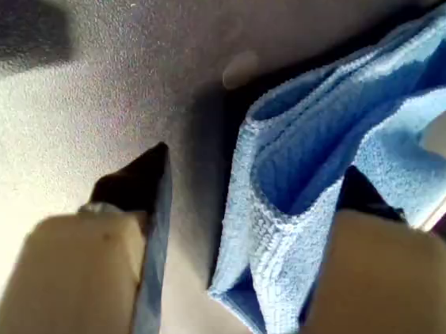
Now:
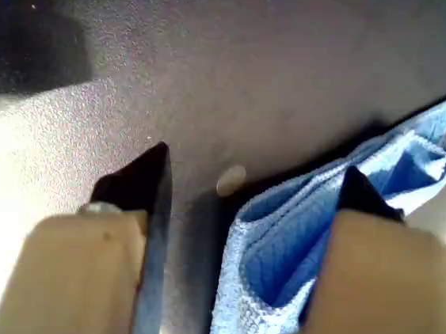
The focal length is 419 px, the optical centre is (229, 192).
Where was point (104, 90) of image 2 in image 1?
out of view
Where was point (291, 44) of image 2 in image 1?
out of view
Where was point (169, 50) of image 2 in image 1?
out of view
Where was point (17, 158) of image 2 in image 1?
out of view
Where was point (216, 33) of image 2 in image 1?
out of view
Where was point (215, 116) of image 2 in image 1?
out of view
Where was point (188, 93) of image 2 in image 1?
out of view
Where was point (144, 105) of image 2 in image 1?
out of view
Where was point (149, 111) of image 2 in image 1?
out of view
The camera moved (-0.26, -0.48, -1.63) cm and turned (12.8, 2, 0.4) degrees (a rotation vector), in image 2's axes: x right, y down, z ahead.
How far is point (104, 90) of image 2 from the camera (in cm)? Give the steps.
Same point in image 1: out of view, so can't triangulate
Estimated depth ≈ 12.1 cm
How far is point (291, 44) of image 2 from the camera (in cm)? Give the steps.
Same point in image 1: out of view, so can't triangulate
Estimated depth ≈ 15.0 cm
